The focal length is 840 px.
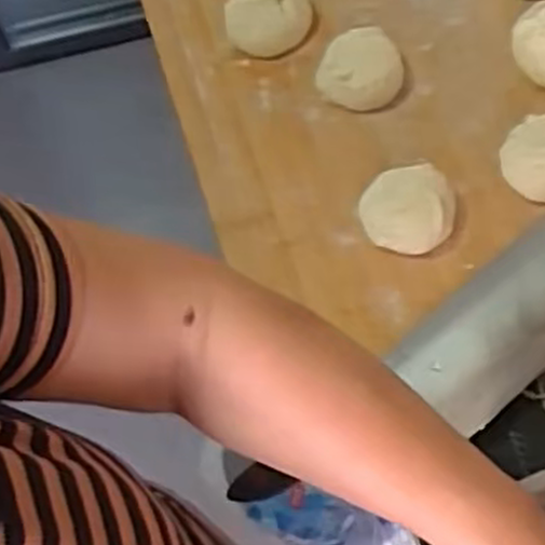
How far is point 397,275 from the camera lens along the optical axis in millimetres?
594

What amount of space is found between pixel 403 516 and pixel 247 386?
8.8 centimetres

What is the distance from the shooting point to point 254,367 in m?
0.36

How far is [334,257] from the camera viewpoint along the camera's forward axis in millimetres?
608

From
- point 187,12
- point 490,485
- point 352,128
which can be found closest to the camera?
point 490,485

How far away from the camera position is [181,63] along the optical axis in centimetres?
72.3

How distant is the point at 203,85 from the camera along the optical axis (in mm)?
704

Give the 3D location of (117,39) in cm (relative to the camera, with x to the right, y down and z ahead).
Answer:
(-29.3, -44.4, 167.5)

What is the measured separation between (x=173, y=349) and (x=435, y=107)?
39.2 centimetres

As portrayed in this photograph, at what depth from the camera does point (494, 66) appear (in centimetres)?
66.9

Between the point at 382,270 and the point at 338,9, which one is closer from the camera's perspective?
the point at 382,270

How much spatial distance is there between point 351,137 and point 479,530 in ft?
1.24

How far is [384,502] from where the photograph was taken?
36.0 centimetres

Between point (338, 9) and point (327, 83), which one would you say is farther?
point (338, 9)

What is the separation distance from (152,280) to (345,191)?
30.3 cm

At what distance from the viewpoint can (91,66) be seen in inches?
67.21

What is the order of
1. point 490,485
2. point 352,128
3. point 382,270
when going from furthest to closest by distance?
point 352,128
point 382,270
point 490,485

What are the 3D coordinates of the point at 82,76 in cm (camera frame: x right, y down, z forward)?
(-36.7, -38.2, 171.2)

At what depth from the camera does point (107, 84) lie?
5.615 feet

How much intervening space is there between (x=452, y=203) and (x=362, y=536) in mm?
248

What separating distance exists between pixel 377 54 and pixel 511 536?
409mm

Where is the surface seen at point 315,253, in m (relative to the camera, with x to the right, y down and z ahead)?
(0.032, -0.014, 0.612)

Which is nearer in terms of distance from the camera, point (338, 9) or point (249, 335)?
point (249, 335)
